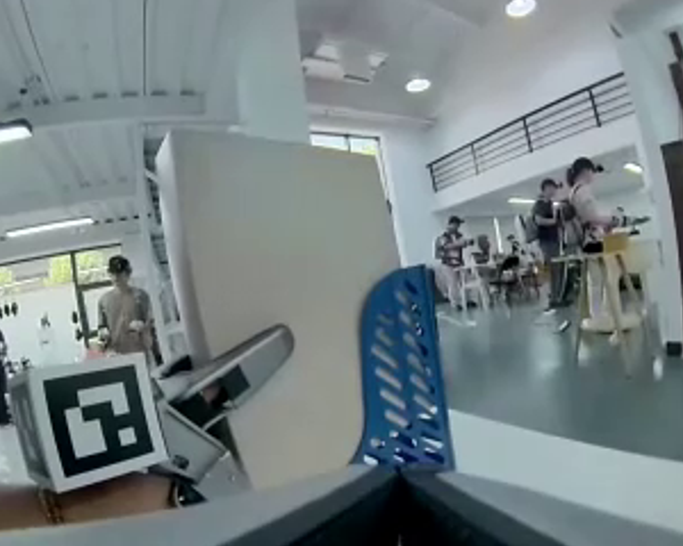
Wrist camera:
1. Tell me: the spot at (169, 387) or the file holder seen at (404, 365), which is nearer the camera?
The spot at (169, 387).
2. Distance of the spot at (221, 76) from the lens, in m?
2.269 m.
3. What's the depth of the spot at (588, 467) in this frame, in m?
0.345 m.
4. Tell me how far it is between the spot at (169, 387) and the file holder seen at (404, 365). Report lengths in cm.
23.7 cm.
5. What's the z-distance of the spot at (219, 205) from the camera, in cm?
27.6 cm.
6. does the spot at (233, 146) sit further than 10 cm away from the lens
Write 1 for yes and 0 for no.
1
